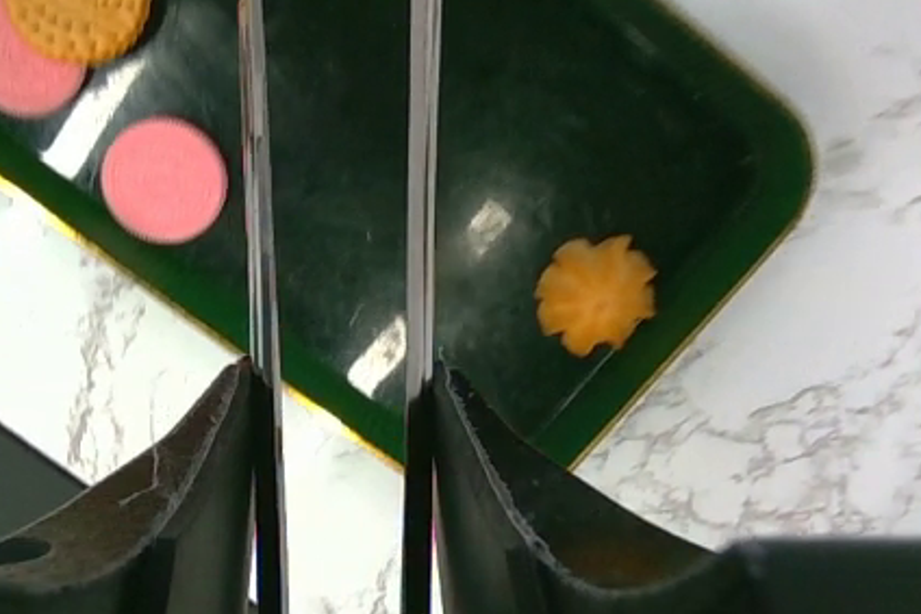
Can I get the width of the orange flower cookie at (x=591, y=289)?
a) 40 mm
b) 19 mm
a) 40 mm
